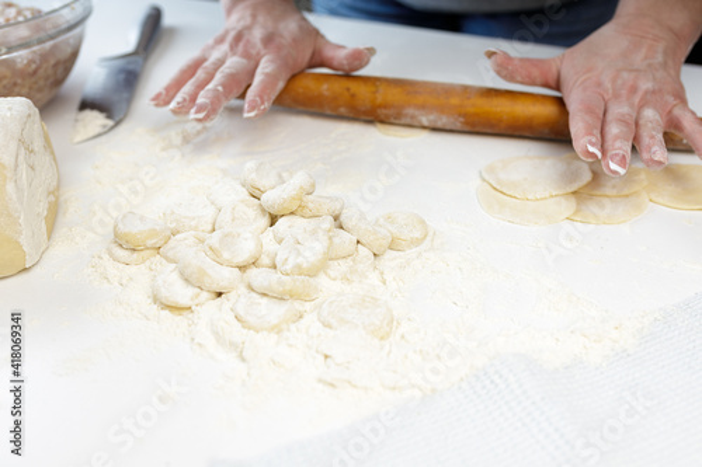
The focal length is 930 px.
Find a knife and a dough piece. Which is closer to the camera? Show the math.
Knife: pixel (114, 83), depth ≈ 85.0 cm
Dough piece: pixel (537, 176), depth ≈ 73.8 cm
Comparison: 73.8 < 85.0
Closer to the camera: dough piece
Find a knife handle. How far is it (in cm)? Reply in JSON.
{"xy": [149, 30], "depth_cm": 93.7}
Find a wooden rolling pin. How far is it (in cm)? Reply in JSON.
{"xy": [434, 104], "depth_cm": 79.3}
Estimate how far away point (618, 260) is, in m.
0.671
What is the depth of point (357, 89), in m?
0.808
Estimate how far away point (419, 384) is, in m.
0.588
